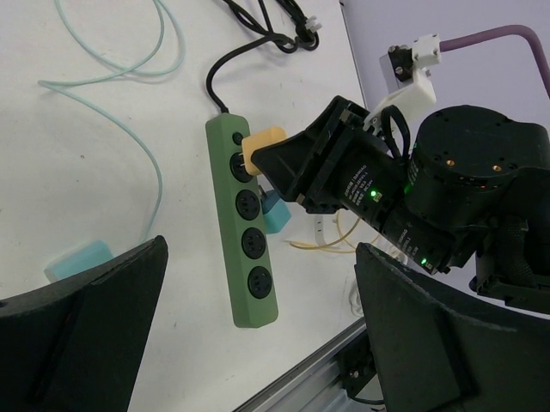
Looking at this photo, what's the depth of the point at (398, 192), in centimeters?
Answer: 25.1 cm.
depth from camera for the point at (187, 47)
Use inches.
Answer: I'd say 16.0 in.
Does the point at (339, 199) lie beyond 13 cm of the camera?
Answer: yep
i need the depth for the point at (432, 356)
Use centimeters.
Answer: That's 7.6 cm.
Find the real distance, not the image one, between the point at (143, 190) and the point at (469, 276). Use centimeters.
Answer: About 69.6 cm.
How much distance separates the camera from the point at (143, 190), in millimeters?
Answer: 331 mm.
